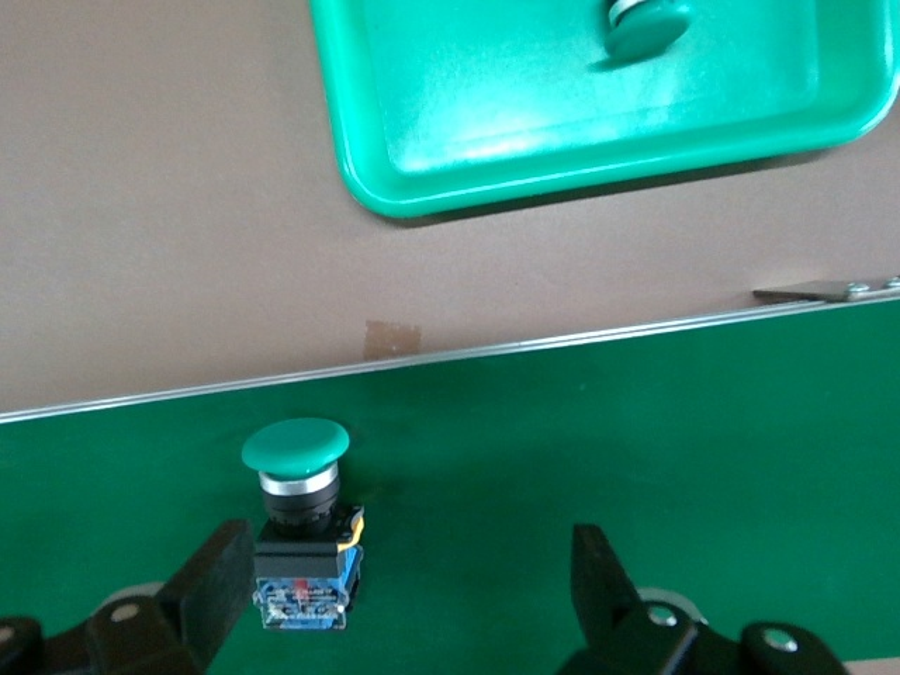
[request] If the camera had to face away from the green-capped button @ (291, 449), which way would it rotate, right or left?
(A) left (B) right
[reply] (B) right
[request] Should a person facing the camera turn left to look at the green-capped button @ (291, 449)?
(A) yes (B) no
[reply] (B) no
